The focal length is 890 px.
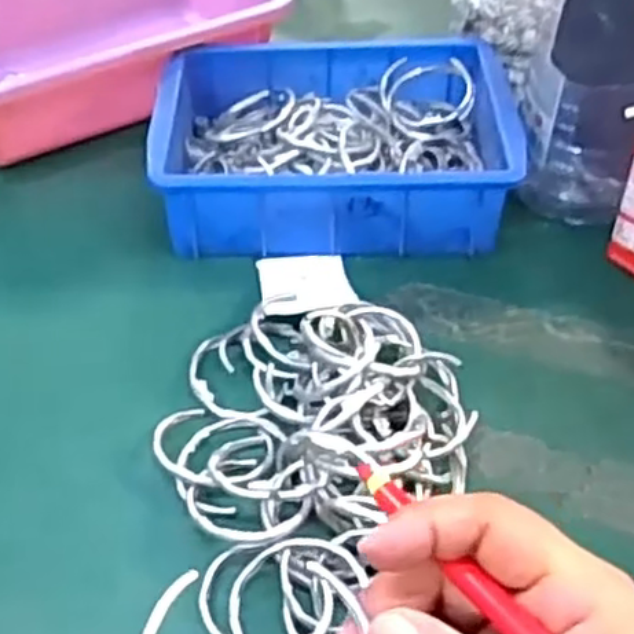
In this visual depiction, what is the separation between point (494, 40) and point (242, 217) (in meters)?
0.24

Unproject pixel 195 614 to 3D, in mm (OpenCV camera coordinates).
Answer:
(-58, 143, 425)

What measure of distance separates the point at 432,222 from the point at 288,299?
10.9 cm

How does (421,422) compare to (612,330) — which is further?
(612,330)

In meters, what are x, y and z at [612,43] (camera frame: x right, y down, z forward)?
(0.191, -0.178, 0.589)

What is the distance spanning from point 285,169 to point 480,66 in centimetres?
17.1

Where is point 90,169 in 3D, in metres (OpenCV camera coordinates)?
(-0.181, -0.117, 0.694)

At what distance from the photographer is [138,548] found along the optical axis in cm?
45.4

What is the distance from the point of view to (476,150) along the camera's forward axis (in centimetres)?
64.8

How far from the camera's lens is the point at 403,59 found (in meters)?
0.67

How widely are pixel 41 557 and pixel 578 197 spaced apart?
447mm

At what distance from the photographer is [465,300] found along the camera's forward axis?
1.901ft

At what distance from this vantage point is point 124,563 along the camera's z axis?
44.9 cm

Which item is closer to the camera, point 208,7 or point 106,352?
point 106,352

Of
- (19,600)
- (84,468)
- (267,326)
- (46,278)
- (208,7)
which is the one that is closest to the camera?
(19,600)

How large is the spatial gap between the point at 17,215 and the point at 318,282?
0.25 m

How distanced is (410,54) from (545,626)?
1.676 ft

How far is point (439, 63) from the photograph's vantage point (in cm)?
67.9

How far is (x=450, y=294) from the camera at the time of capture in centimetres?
58.5

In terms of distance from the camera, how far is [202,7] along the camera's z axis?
0.81 m

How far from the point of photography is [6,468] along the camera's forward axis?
0.48 meters

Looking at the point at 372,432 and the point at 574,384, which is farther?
the point at 574,384

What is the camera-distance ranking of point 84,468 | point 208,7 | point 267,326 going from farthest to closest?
point 208,7
point 267,326
point 84,468
